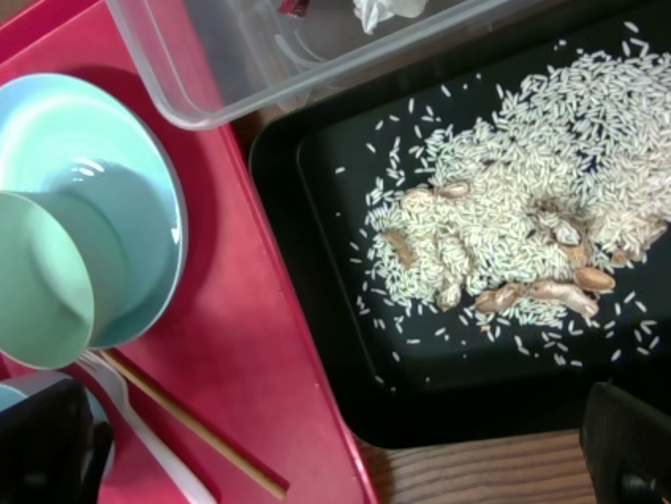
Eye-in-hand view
Looking down the gripper's axis, how far ahead of the tips is the red tray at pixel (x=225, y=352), in centimeters? Answer in a sentence. Depth-wise, along the approach, the red tray lies in front of the fingers by 20.0 centimeters.
Which side would I find the red tray on relative to my fingers, left or right? Answer in a sentence. With respect to the fingers, the red tray is located on the left.
